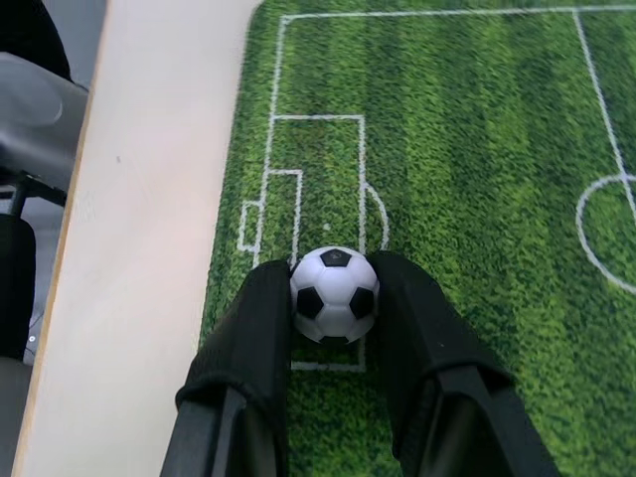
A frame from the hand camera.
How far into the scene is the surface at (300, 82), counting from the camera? Approximately 0.123 m
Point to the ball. (335, 294)
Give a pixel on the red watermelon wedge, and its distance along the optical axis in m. There isn't a red watermelon wedge in this view.
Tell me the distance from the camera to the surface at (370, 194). Approximately 0.108 m
